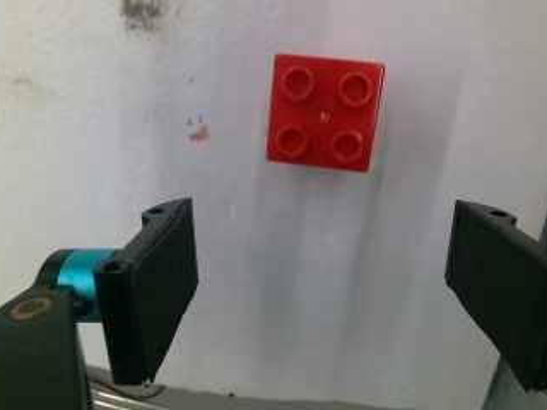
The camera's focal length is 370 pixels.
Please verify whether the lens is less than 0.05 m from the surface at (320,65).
no
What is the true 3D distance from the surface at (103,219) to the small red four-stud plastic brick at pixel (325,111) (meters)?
0.119
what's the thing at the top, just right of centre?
It's a red plastic toy brick with four round studs.
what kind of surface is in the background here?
It's a plain white surface with some dark smudges and small coloured marks.
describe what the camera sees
Two black gripper jaws are open on either side of the view, with a red four-stud toy brick ahead of them on a scuffed white surface.
